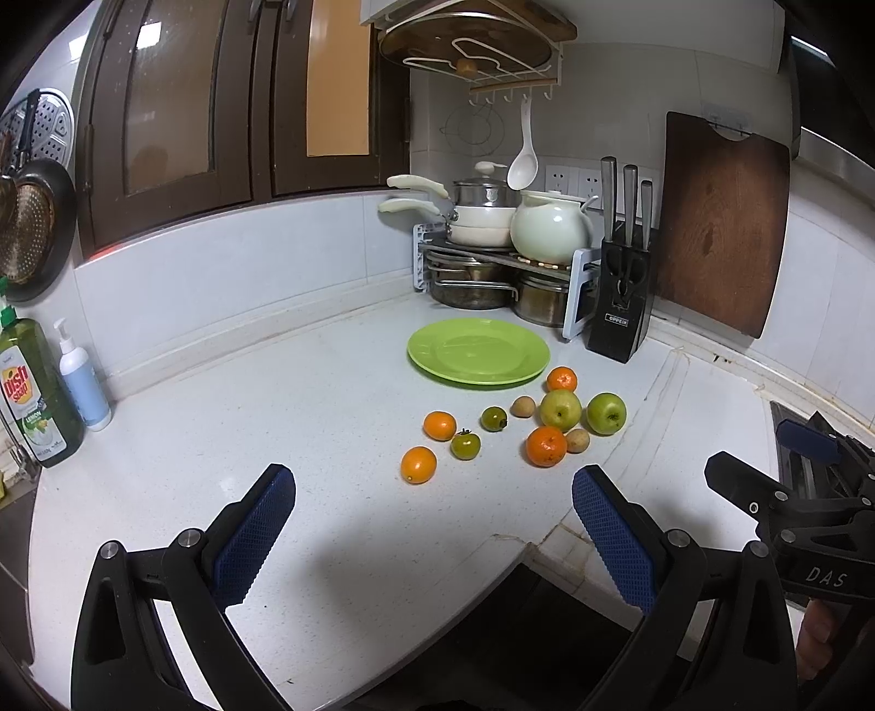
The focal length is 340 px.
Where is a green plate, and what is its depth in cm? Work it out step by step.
Location: (475, 351)
Edge pixels: (407, 345), (549, 357)
Apparent size = sqrt((549 - 407)^2 + (357 - 345)^2) = 143 px
Physical size: about 22.0 cm
Distance = focal length * physical size / apparent size = 340 * 22.0 / 143 = 52.3 cm
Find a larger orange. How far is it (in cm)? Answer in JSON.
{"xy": [545, 445], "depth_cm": 31.1}
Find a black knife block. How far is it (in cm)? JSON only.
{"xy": [624, 304], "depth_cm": 48.3}
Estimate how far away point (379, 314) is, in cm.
68.9
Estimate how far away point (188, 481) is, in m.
0.284
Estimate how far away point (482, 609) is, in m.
0.225
